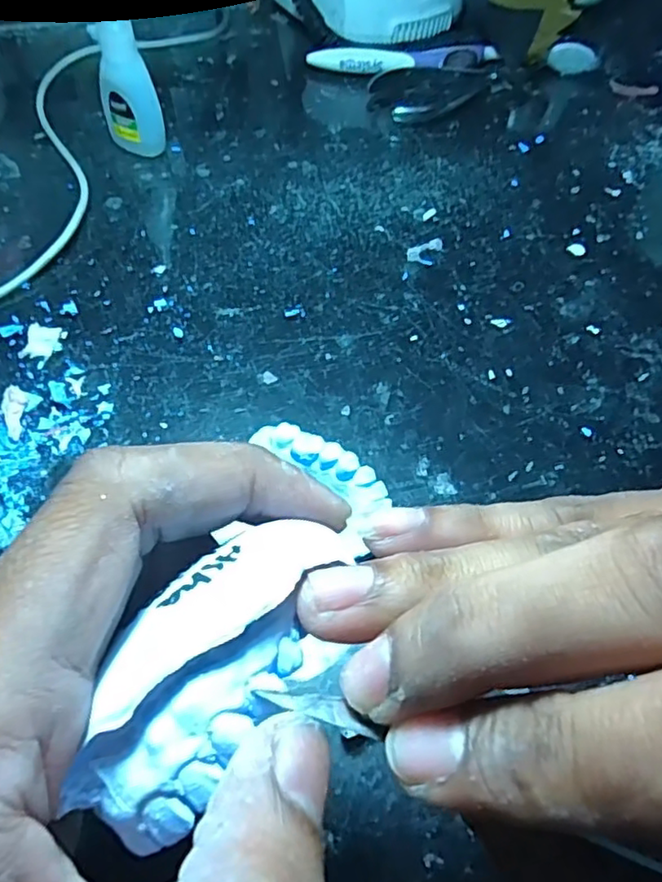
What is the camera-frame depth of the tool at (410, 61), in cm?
40.3
